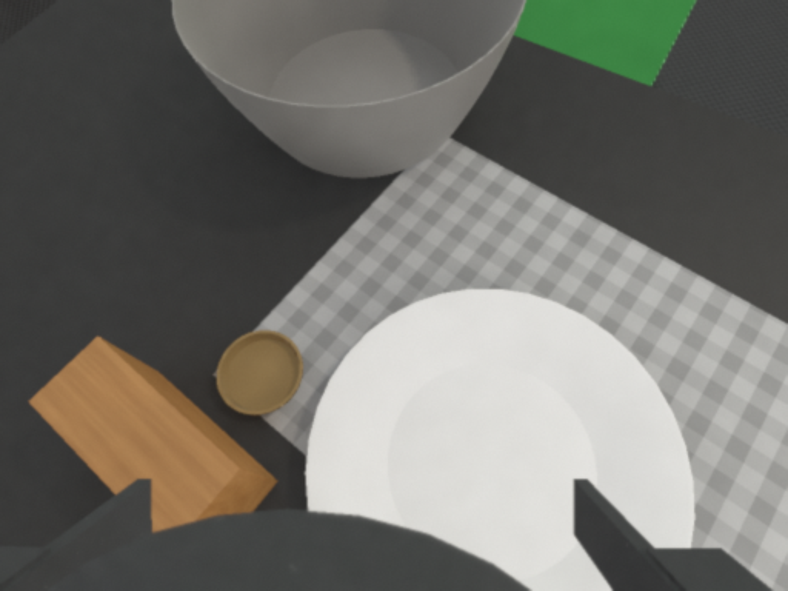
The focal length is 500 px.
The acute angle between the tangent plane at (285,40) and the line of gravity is 22°.
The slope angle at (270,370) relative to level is 0°.
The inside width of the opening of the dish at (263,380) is 0.056 metres.
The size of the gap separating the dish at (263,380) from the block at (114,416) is 0.016 metres.
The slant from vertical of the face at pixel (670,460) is 66°.
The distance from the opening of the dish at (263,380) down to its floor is 0.009 metres.
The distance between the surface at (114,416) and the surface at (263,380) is 0.101 metres.
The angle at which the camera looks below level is 65°.
